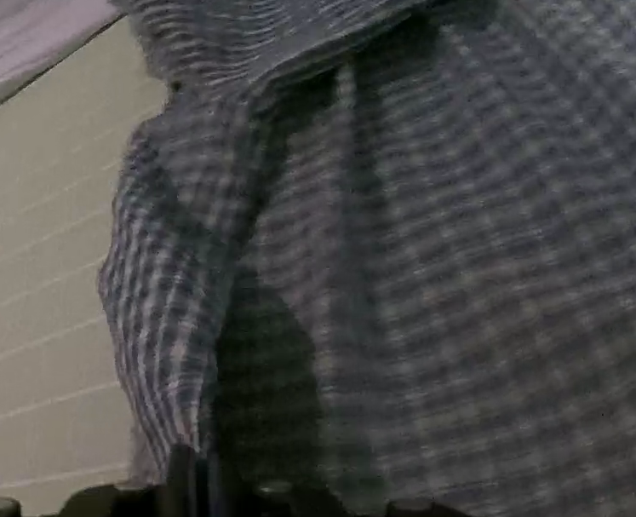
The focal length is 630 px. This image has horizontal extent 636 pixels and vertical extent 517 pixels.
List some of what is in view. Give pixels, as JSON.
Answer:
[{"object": "plaid shirt", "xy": [575, 239]}]

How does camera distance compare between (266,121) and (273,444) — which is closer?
(273,444)

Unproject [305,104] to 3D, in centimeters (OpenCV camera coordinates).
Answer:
(-0.5, -8.1, 32.7)

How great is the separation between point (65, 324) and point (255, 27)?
0.725 ft

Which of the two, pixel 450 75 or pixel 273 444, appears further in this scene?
pixel 450 75

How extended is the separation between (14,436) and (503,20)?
1.125ft

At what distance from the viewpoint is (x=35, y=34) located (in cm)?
59.2

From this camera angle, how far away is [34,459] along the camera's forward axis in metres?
0.281

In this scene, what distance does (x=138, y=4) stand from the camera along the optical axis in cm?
40.2

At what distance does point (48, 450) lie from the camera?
28.1 cm

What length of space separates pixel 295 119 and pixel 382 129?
0.048 metres

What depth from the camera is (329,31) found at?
0.334 meters

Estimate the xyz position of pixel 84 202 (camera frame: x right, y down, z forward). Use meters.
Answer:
(-0.161, -0.041, 0.419)

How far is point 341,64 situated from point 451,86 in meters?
0.065

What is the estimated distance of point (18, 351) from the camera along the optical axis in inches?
13.88

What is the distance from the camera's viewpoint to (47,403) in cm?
30.7

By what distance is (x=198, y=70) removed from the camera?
37.1 centimetres

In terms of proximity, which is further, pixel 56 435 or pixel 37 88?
pixel 37 88
